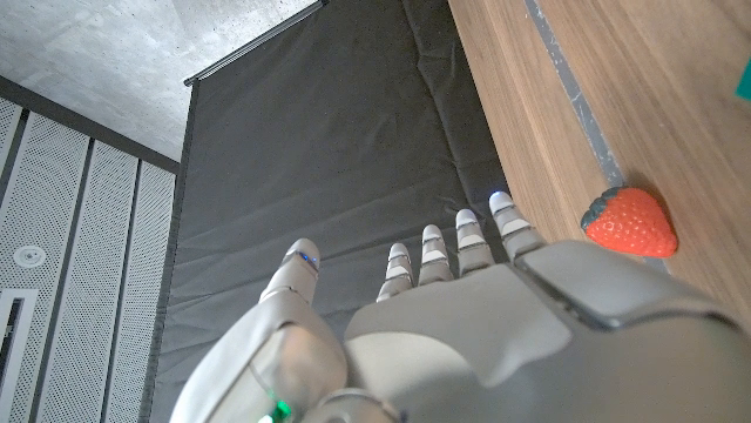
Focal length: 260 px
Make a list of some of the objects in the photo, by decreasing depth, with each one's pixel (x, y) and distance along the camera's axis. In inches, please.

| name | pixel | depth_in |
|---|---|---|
| black curtain | [359, 127] | 24.9 |
| red strawberry | [623, 219] | 6.8 |

